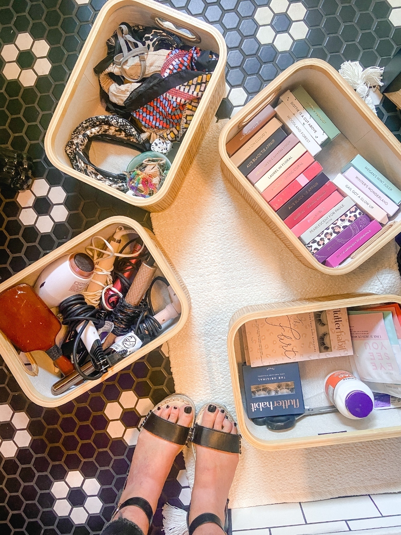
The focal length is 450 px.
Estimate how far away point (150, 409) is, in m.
0.735
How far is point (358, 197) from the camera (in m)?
0.641
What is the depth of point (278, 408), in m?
0.664
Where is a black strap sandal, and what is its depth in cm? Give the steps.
Pixel: (165, 434)
Edge pixels: (113, 518), (180, 393)
Size in pixels = √((180 − 113)² + (518 − 393)²) = 142 px
Physical size ≈ 21.8 cm
Distance = focal length × physical size / size in pixels = 450 × 21.8 / 142 = 69.1 cm
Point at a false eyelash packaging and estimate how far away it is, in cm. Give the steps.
Pixel: (273, 390)
Edge pixels: (245, 387), (301, 393)
Size in pixels = √((301 − 245)² + (393 − 387)²) = 56 px
Physical size ≈ 8.4 cm
Distance = focal length × physical size / size in pixels = 450 × 8.4 / 56 = 67.5 cm
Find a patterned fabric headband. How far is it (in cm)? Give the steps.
Pixel: (102, 133)
Edge pixels: (73, 167), (131, 125)
Size in pixels = √((131 − 73)² + (167 − 125)²) = 72 px
Physical size ≈ 10.8 cm
Distance = focal length × physical size / size in pixels = 450 × 10.8 / 72 = 67.5 cm
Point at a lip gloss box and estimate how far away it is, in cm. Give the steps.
Pixel: (335, 229)
Edge pixels: (308, 250), (361, 210)
Size in pixels = √((361 − 308)² + (250 − 210)²) = 66 px
Physical size ≈ 9.4 cm
Distance = focal length × physical size / size in pixels = 450 × 9.4 / 66 = 64.1 cm
